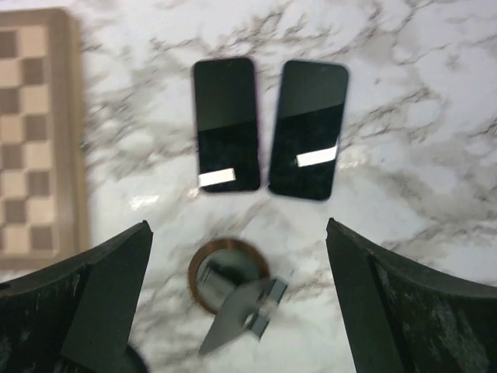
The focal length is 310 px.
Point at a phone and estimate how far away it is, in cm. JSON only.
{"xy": [313, 88], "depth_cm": 32.4}
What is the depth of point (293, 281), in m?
0.342
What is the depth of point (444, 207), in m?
0.325
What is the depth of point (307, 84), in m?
0.325
